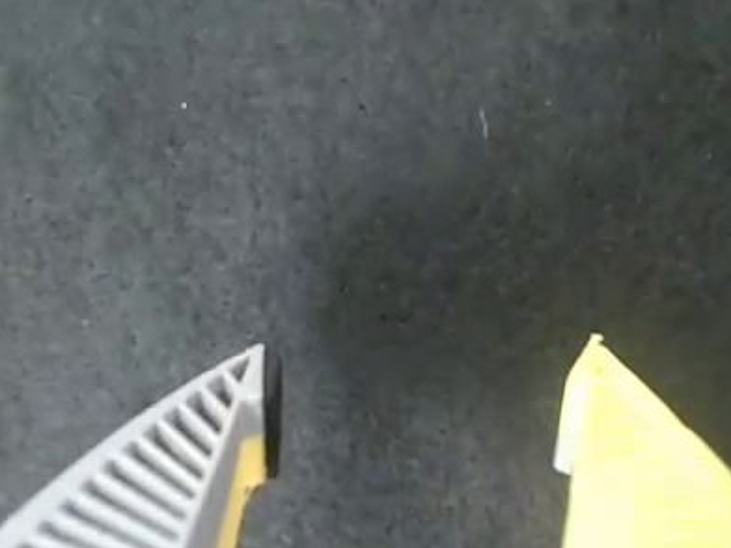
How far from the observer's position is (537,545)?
0.467 ft

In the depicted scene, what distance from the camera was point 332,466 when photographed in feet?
0.463

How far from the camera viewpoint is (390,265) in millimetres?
134

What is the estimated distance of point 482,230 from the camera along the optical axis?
0.133m

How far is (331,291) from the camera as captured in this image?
0.444 feet

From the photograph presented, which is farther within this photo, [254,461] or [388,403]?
[388,403]

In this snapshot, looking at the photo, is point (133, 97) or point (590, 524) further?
point (133, 97)

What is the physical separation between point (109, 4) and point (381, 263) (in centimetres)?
5.8

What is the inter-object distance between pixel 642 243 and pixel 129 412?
0.087 meters

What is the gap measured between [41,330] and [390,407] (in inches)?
2.32

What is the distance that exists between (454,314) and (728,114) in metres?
0.050

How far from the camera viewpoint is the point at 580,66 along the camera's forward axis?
0.127 metres

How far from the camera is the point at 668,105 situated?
0.420 ft

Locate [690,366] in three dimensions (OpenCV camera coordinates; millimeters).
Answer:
(50, 14, 136)

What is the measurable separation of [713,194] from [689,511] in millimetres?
55

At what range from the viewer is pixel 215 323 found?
0.137 metres

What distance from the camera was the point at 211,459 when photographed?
0.326 ft

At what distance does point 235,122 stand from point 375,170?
23mm

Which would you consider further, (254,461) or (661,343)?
(661,343)

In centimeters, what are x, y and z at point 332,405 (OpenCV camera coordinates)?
(-0.5, 2.1, 13.9)

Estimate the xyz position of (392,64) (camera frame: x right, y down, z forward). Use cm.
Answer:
(0.4, -3.2, 12.8)
